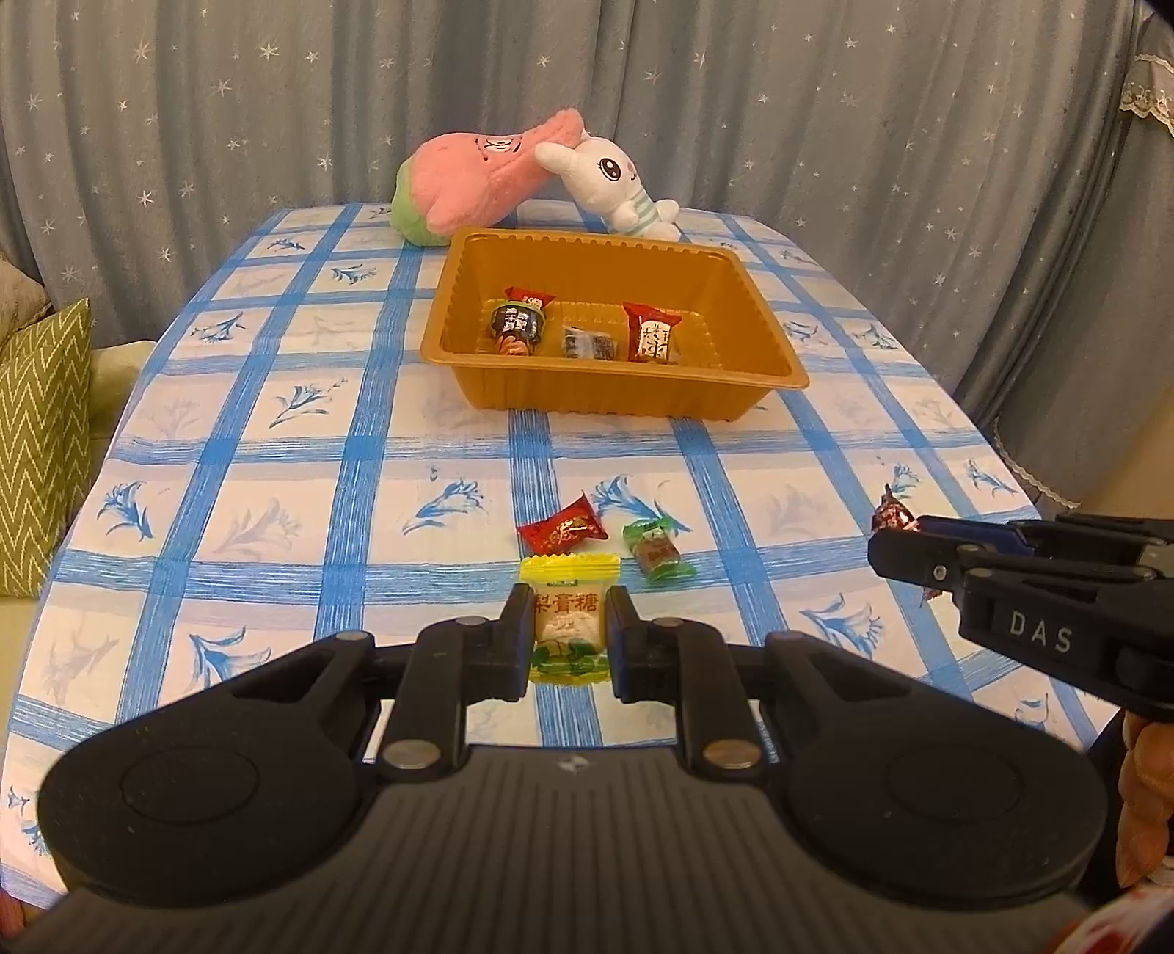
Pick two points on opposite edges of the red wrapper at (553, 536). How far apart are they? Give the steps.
True size ≈ 4.3 cm
Endpoints: (530, 548), (596, 516)
Size in the image = √((596 - 530)² + (548 - 516)²) = 73 px
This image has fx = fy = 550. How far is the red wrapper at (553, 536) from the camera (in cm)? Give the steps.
Distance from the camera = focal length · true size / size in the image = 550 · 4.3 / 73 = 32.4 cm
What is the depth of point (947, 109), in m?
0.743
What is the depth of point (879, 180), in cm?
85.6
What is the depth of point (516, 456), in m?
0.374
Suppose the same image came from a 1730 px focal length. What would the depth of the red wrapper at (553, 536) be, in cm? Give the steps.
Distance from the camera = focal length · true size / size in the image = 1730 · 4.3 / 73 = 101.9 cm
